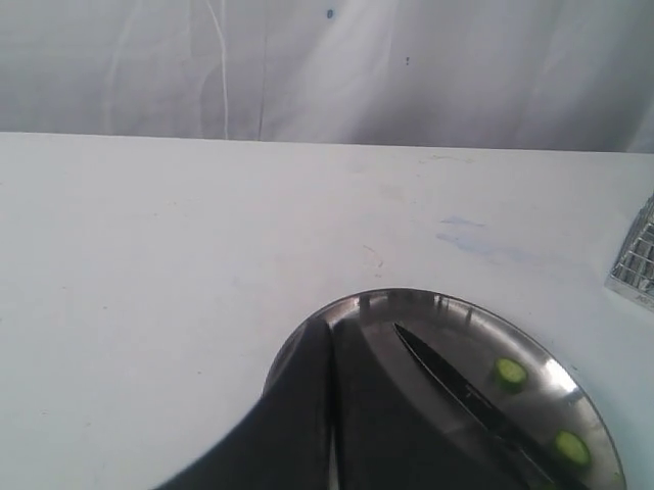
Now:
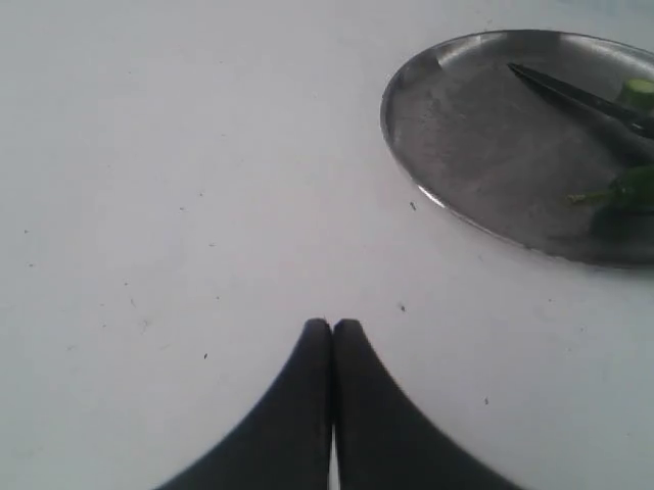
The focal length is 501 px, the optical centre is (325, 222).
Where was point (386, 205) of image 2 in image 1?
out of view
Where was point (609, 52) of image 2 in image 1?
[482, 321]
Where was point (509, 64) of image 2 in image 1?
[395, 326]
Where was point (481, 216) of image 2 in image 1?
out of view
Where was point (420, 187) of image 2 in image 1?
out of view
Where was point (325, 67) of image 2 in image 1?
[221, 318]
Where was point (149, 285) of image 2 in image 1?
out of view
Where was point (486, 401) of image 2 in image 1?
out of view
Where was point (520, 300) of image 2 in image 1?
out of view
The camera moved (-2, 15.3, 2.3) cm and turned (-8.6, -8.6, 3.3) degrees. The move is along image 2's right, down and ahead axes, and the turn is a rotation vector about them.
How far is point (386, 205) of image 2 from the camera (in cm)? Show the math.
In image 1: out of view, so can't triangulate
Depth by eye ≈ 31.0 cm
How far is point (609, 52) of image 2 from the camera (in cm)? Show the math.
In image 1: (482, 321)
Lens distortion: small
With the camera's turn undone = (482, 321) rotated by (8.6, 8.6, -3.3) degrees = (569, 236)
Parallax in y = 236 - 52 = 184 px
Pixels from centre = 236 - 222 = 14 px
Depth = (focal length × move down - pixels from centre × move ahead) / parallax = (501 × 15.3 - 14 × 2.3) / 184 = (7665.3 - 32.2) / 184 = 7633.1 / 184 = 41.5 cm
